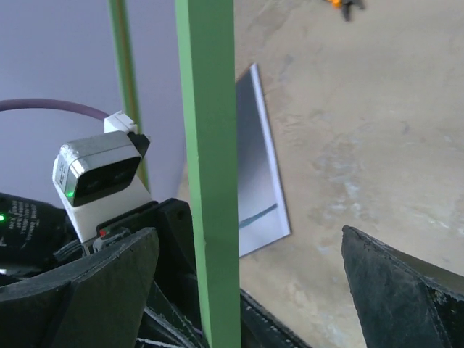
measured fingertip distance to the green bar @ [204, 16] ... 9.3 cm
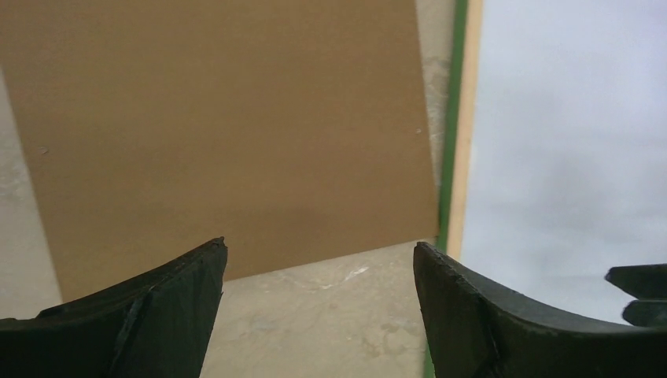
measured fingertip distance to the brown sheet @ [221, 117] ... 16.0 cm
